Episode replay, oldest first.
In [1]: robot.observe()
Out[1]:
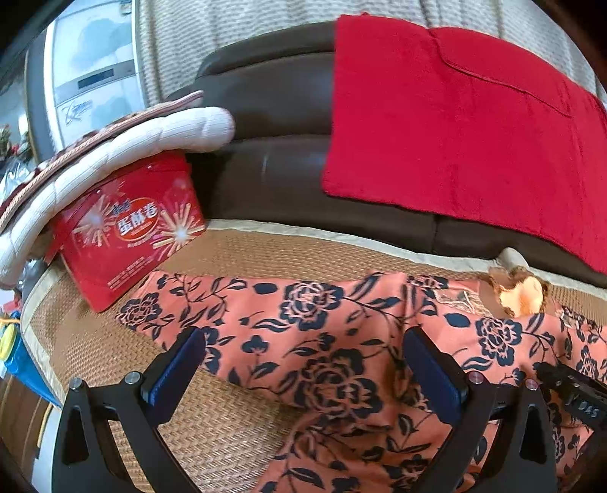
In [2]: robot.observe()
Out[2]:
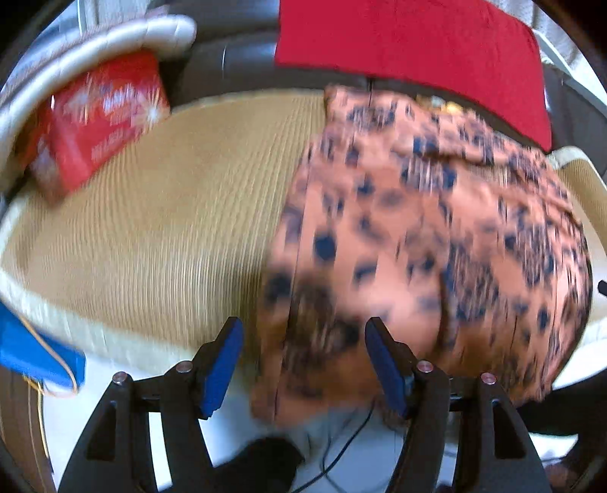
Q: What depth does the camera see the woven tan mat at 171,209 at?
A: 18.1 cm
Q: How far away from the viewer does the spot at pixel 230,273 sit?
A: 15.5 cm
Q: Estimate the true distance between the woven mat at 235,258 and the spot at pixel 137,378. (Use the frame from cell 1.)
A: 31.2 cm
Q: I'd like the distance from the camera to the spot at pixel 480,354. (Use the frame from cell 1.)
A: 17.4 cm
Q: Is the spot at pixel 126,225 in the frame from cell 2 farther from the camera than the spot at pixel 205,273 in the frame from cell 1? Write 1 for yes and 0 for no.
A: 0
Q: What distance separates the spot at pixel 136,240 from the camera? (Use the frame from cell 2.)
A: 16.6 cm
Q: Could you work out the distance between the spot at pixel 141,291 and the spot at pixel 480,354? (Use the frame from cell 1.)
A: 46.1 cm
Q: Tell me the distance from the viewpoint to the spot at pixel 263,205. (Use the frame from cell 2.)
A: 18.4 cm
